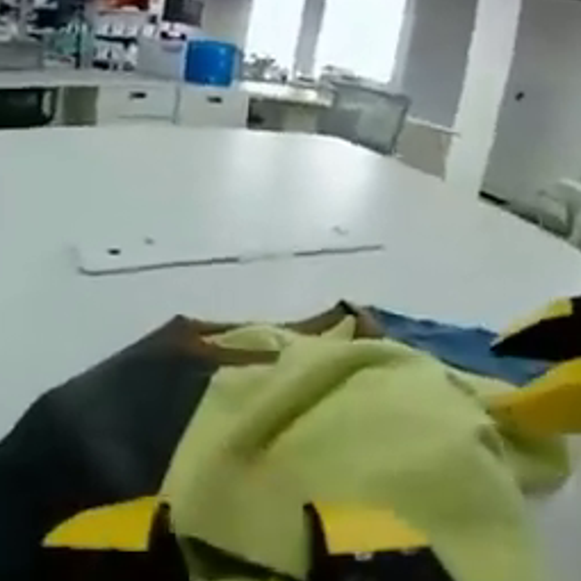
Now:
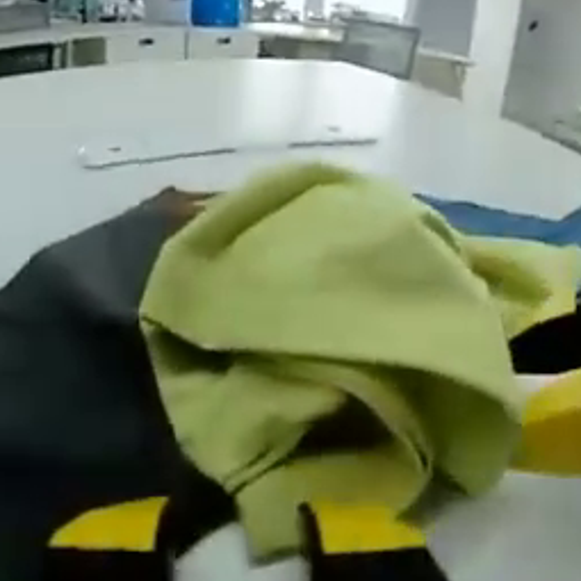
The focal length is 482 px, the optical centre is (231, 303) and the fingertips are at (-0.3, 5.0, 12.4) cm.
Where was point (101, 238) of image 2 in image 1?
[108, 380]
